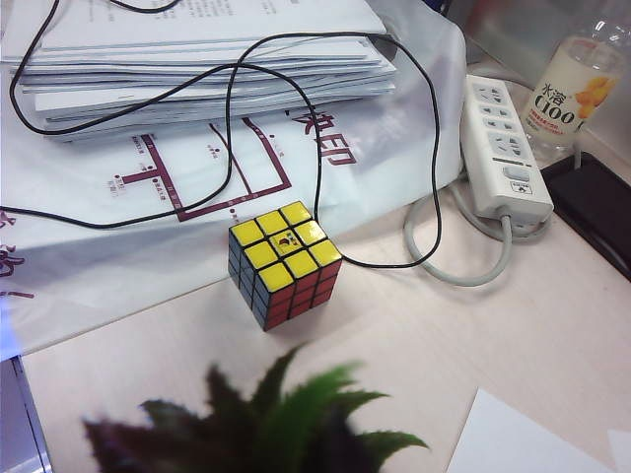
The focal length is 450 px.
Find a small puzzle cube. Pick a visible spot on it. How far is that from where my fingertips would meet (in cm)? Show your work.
Where the fingertips would meet: pixel (279, 409), depth ≈ 9.6 cm
Small puzzle cube: pixel (283, 261), depth ≈ 28.7 cm
Ahead = object depth - fingertip depth = 28.7 - 9.6 = 19.1 cm
Right of the fingertips ≈ -1.5 cm
Down from the fingertips ≈ -2.0 cm
Distance = sqrt(ahead^2 + right^2 + down^2) = sqrt(19.1^2 + (-1.5)^2 + (-2.0)^2) = 19.3 cm
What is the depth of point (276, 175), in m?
0.372
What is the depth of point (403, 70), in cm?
43.1
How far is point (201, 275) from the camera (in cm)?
33.6
